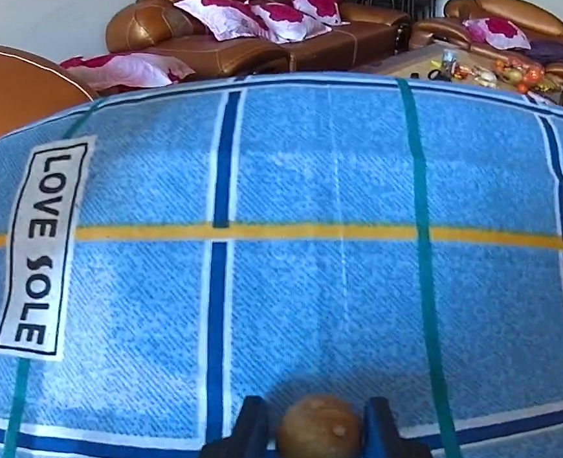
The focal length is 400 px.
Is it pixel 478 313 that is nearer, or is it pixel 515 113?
pixel 478 313

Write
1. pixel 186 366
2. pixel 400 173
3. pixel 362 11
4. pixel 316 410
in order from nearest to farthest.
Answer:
pixel 316 410, pixel 186 366, pixel 400 173, pixel 362 11

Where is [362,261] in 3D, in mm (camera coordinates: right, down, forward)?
(30, 12, 146)

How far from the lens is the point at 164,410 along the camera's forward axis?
0.119 metres

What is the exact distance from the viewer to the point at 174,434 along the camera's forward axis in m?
0.113

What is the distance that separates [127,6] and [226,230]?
2402 mm

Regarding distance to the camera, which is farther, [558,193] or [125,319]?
[558,193]

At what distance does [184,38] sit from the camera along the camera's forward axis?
6.095 ft

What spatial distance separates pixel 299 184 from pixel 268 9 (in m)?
2.325

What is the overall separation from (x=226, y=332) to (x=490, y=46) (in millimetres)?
3198

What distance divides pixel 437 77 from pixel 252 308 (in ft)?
5.149

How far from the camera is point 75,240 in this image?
0.477 feet

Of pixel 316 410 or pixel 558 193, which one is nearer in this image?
pixel 316 410

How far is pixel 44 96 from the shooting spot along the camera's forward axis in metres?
0.697

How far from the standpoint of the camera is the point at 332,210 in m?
0.153

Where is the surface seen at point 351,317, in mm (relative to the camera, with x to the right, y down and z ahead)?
(25, 32, 138)

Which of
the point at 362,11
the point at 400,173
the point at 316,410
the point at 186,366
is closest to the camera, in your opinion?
the point at 316,410

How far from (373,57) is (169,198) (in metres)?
2.749

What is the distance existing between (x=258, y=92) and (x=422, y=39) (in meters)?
3.156

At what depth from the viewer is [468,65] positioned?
64.29 inches

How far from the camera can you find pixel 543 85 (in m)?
1.588

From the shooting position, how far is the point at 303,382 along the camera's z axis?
12.6 cm

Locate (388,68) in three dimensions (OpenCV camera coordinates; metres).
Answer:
(0.415, -0.674, 1.492)
